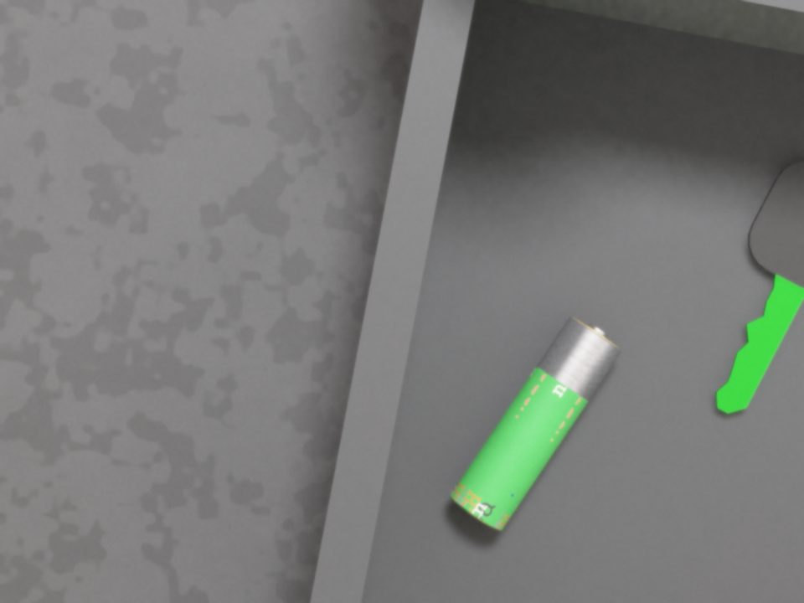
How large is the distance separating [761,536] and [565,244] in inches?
3.21

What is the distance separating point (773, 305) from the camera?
0.57m

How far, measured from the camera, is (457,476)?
57.4cm

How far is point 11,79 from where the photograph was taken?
1.890 ft

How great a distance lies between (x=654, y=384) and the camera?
57.4 cm

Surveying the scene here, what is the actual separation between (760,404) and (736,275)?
0.100ft

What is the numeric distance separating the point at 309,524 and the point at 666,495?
0.273ft

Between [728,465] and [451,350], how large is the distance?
0.07 metres

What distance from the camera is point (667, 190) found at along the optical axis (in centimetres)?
57.3

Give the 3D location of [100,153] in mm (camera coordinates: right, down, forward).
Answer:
(-70, -34, 576)

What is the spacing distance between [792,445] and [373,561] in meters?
0.10

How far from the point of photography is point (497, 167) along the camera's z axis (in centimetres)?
57.3

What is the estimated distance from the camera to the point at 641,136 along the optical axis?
1.880 feet

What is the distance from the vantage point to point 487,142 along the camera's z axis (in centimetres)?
57.3

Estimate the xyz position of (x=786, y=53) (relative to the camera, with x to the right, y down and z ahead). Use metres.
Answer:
(0.089, -0.057, 0.573)

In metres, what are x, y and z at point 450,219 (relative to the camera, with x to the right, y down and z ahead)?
(0.011, -0.019, 0.573)

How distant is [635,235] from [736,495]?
0.07 metres

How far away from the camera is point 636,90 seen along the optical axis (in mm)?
573

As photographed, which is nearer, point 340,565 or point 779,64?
point 340,565
